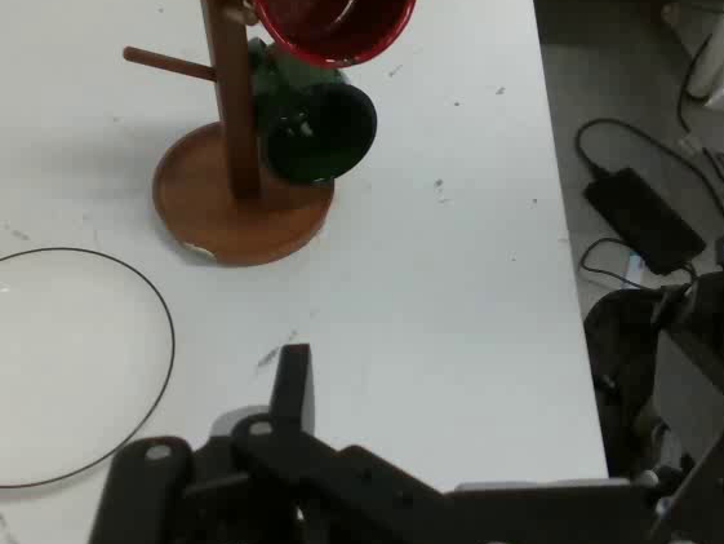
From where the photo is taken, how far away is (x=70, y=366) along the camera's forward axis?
0.552 metres

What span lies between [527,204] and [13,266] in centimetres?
41.1

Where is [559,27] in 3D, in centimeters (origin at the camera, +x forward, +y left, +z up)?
(165.9, -41.5, 51.4)

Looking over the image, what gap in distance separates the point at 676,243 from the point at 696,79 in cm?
40.0

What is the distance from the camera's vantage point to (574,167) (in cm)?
144.8

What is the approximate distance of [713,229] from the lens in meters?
1.385

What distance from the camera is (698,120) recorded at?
1.530 m

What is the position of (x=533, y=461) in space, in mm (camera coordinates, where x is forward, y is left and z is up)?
(543, -118, -131)

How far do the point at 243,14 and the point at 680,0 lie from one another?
1.458 metres

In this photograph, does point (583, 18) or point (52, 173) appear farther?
point (583, 18)

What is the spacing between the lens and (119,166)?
66.8 centimetres

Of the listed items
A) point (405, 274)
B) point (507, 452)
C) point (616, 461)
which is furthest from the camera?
point (616, 461)

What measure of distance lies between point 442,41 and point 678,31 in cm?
107.2

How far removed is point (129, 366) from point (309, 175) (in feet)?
0.637

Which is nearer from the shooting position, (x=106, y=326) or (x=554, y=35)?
(x=106, y=326)

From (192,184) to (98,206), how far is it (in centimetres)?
8.0

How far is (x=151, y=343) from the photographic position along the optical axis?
1.842 feet

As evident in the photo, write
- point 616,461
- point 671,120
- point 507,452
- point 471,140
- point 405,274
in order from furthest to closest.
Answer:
point 671,120
point 616,461
point 471,140
point 405,274
point 507,452

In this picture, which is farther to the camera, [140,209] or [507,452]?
[140,209]

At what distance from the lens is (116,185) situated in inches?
25.80

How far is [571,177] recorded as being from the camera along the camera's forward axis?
1.434 m

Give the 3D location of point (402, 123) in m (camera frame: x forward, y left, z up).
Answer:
(0.716, -0.037, 0.136)

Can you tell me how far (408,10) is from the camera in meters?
0.454
